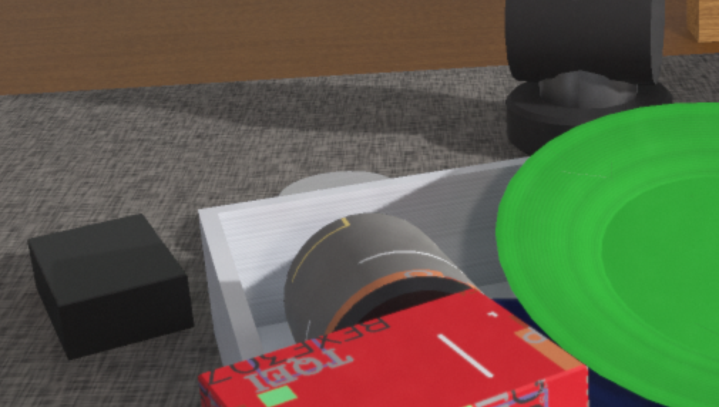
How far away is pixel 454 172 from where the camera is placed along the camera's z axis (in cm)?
70.4

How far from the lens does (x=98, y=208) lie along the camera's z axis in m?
0.899

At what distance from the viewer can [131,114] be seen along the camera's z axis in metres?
1.095

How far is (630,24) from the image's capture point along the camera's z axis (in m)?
0.865

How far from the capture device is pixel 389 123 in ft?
3.351

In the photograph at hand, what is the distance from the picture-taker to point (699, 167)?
25.87 inches

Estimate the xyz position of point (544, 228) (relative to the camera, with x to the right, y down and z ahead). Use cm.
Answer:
(9.0, 1.2, 60.9)

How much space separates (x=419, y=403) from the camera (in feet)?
1.077

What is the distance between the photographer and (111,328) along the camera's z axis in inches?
27.52

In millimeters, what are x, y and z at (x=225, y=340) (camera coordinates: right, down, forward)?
(-66, 67, 621)
